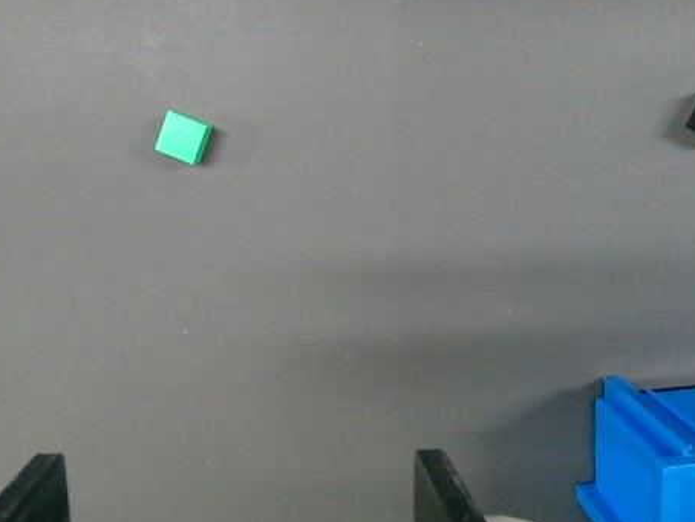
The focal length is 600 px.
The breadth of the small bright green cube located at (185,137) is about 4.0cm.
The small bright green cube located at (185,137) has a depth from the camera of 50.2cm.
